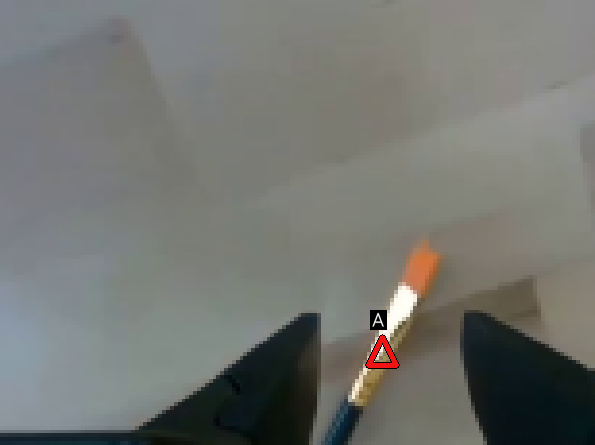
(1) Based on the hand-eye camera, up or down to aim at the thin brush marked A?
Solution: down
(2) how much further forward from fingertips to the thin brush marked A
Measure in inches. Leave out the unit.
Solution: 0.6
